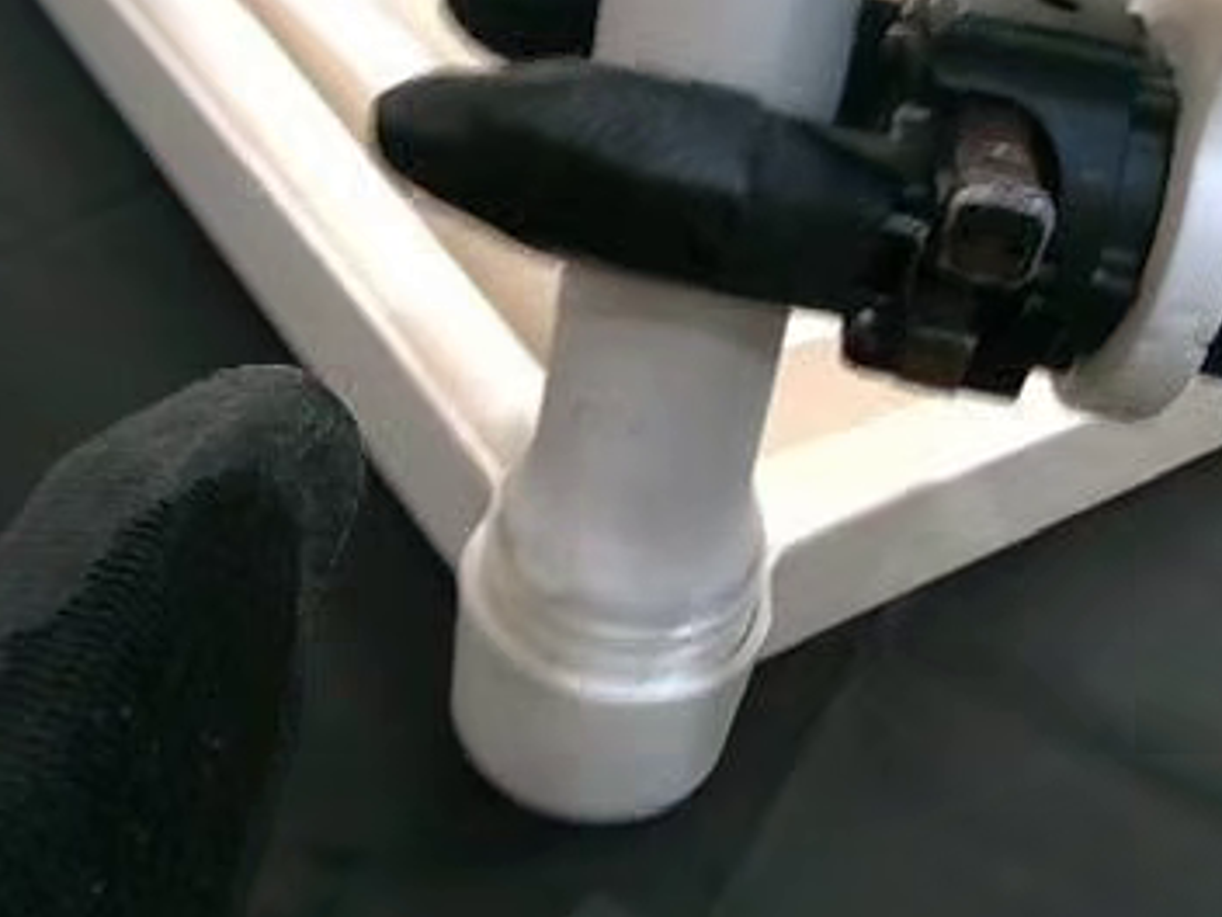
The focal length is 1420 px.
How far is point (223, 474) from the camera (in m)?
0.079
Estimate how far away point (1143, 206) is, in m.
0.186
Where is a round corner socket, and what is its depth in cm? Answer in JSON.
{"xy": [578, 741], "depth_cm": 24.9}
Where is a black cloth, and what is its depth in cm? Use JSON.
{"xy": [1043, 828], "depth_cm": 28.3}
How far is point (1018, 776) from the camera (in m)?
0.293
